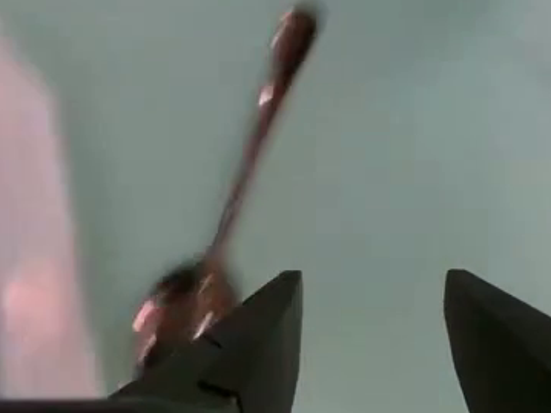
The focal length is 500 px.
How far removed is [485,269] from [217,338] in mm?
161

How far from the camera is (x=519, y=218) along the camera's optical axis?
0.204m

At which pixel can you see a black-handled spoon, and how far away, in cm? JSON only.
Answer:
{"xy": [235, 200], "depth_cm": 21.5}

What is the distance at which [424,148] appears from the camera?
0.211 metres

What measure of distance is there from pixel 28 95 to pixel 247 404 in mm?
207

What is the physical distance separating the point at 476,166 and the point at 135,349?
6.36 inches

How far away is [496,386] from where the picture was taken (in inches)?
3.12

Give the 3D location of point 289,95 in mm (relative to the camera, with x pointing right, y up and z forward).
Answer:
(7, 48, 218)

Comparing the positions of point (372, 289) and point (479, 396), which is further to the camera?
point (372, 289)

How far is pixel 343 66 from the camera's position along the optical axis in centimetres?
21.8

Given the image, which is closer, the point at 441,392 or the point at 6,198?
the point at 441,392

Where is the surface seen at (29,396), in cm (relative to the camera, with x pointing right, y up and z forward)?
(-9.7, -7.6, 21.2)

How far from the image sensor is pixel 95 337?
21.3 cm

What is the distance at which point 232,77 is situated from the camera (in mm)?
221

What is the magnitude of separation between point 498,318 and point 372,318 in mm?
129

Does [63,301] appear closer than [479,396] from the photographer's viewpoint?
No

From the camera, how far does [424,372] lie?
20.0 cm

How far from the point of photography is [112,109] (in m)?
0.224
